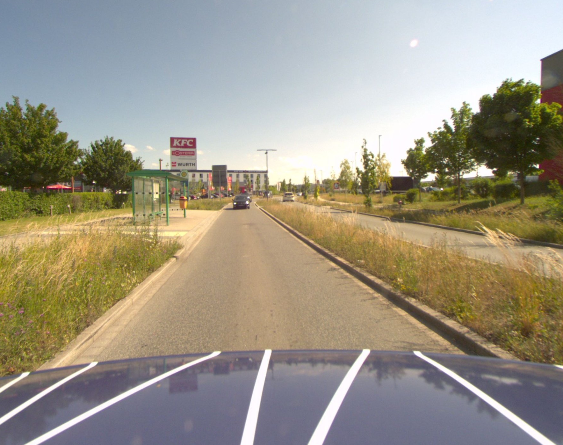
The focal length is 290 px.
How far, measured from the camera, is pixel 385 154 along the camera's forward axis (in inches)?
1482

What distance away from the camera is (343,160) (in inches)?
1984

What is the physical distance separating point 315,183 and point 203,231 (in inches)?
1193

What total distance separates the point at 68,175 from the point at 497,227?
21.3m

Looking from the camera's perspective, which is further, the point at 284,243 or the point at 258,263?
the point at 284,243

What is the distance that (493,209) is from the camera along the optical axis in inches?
799

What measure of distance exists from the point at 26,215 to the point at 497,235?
21959 millimetres

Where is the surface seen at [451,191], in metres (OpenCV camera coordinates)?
(16.70, -3.09, 29.26)

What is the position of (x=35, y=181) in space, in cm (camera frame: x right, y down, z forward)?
(-1339, -224, 1503)

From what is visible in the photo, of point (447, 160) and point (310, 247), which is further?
point (447, 160)

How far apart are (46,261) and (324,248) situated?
243 inches

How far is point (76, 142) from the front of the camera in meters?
16.5

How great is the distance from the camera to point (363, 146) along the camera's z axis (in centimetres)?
2452

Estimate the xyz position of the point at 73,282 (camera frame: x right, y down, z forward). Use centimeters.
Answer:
(-276, 79, 376)

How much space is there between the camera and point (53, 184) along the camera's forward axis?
1606 centimetres

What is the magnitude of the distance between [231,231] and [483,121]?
57.5 ft

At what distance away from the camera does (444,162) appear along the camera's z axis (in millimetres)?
25026

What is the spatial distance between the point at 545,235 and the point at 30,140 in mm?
23255

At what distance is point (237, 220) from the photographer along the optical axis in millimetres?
18543

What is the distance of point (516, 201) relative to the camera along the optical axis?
2111 centimetres

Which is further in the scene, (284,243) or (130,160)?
(130,160)

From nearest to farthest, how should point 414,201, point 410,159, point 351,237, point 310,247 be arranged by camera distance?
point 351,237 → point 310,247 → point 410,159 → point 414,201

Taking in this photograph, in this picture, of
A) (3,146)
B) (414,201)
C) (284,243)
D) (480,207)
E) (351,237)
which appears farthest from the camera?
(414,201)
